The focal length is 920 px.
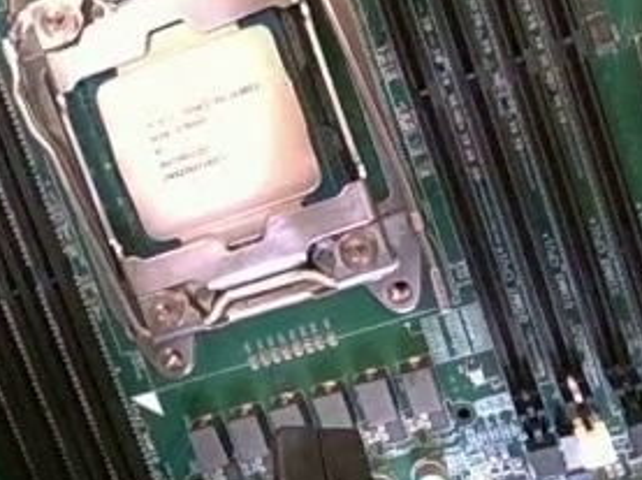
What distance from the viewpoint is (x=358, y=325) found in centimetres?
21.2

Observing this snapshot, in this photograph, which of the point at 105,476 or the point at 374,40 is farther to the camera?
the point at 105,476

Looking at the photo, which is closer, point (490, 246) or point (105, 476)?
point (490, 246)

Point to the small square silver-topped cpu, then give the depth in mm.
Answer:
(205, 128), 198 mm

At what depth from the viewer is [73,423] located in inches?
8.77

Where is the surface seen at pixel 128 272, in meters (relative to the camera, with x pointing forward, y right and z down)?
(0.209, -0.045, 0.007)

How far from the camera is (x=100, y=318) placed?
0.720ft

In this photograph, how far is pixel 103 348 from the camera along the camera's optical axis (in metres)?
0.220

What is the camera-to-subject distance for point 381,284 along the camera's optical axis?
0.684ft

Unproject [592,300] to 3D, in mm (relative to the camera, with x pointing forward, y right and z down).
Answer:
(203, 58, 13)

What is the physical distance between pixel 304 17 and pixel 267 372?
8.2 centimetres

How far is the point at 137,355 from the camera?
8.64 inches

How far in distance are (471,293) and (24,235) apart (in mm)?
105

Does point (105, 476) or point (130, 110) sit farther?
point (105, 476)

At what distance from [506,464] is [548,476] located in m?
0.010

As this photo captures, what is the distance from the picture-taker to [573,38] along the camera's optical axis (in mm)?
191

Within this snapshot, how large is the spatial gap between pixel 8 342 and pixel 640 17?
0.162m

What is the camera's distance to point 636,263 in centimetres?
20.1
